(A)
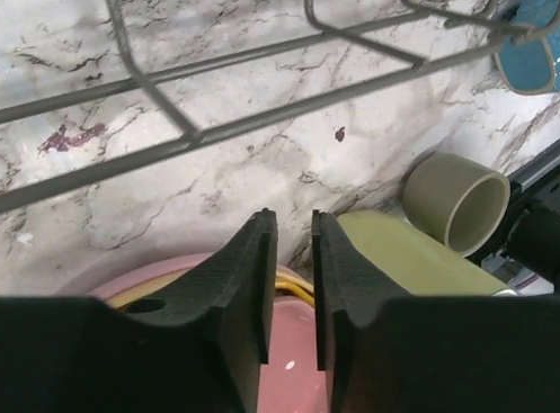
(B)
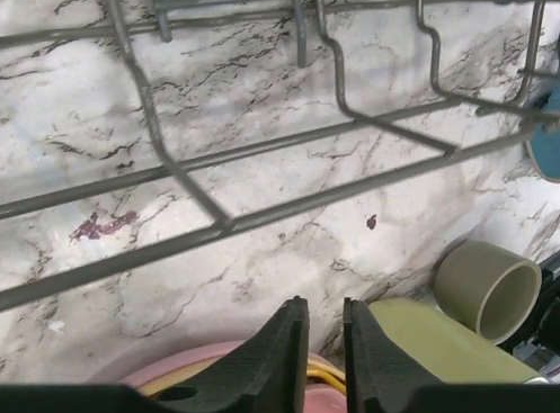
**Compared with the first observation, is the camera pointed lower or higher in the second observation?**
Higher

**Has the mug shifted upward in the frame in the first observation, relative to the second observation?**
Yes

